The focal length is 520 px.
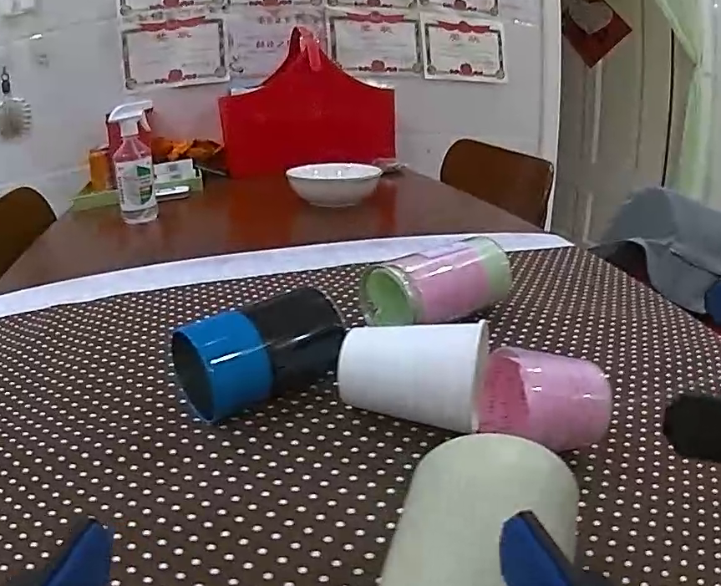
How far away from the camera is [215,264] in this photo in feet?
2.003

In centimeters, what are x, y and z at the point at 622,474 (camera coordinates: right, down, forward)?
(17.2, 10.8, 28.5)

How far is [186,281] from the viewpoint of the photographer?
22.12 inches

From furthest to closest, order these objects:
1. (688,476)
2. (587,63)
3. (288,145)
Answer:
(587,63) → (288,145) → (688,476)

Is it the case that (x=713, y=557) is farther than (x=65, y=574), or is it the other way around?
(x=713, y=557)

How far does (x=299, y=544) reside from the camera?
237 millimetres

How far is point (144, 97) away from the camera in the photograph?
120.4 centimetres

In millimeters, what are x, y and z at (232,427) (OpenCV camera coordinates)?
(-84, 88, 322)

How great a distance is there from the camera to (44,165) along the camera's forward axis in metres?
1.172

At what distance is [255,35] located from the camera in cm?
123.6

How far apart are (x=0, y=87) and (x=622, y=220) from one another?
149.5 cm

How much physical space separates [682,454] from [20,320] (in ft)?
1.940

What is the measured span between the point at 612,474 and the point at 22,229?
1059mm

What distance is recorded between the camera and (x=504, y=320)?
47.5 centimetres

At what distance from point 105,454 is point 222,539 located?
112mm

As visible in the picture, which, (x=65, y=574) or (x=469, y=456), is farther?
(x=469, y=456)

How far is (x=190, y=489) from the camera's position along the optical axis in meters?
0.267

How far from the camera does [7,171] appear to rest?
1138 millimetres

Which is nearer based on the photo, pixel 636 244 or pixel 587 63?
pixel 636 244

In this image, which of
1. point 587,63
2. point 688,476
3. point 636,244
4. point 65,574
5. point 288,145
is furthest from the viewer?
point 587,63

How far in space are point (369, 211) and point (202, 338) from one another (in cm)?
57.9

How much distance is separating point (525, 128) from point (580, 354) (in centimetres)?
135.2

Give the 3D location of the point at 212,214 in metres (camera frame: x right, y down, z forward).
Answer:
(-0.251, -0.141, 0.859)
